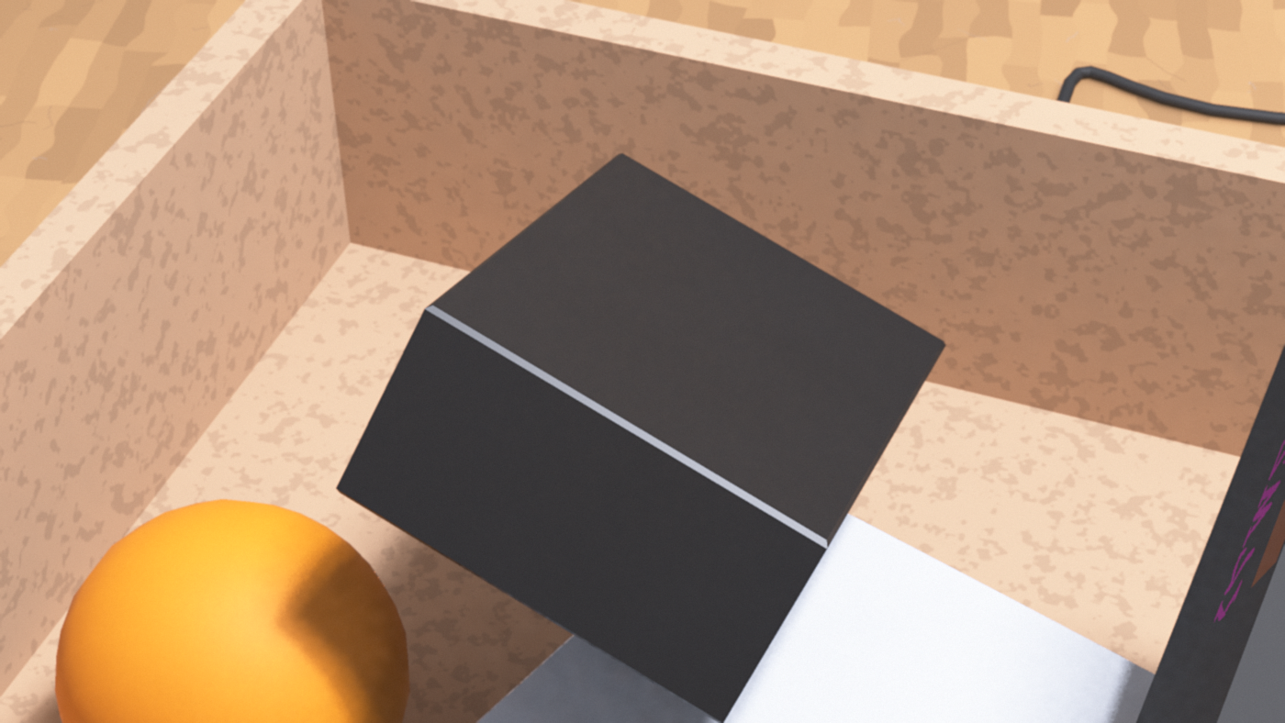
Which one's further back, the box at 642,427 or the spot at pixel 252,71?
The farther one is the spot at pixel 252,71.
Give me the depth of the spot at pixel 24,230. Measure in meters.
Approximately 0.623 m.
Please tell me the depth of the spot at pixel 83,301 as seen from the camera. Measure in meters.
0.502 m.
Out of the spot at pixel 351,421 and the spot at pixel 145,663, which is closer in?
It's the spot at pixel 145,663.
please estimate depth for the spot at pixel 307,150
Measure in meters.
Maybe 0.579 m.
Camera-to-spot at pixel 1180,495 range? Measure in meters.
Estimated at 0.543 m.
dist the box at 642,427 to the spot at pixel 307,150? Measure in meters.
Looks like 0.203 m.
